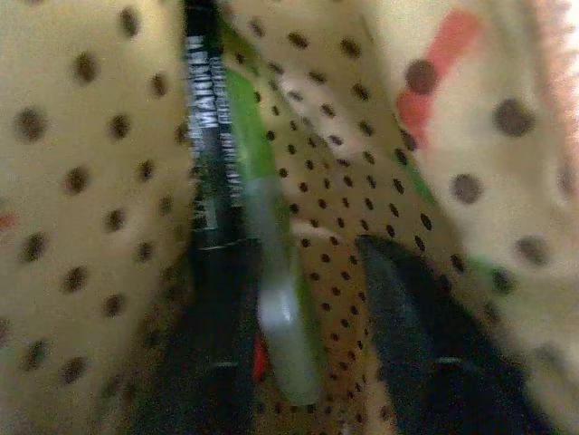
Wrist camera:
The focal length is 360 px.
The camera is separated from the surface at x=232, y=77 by 10 centimetres.
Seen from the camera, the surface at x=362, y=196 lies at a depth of 11 centimetres.
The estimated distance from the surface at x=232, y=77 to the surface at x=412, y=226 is 6 centimetres.
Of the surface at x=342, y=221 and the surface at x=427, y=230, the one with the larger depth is the surface at x=342, y=221.
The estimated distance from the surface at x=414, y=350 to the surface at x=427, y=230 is 3 centimetres.
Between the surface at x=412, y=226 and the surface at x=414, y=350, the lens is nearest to the surface at x=414, y=350.
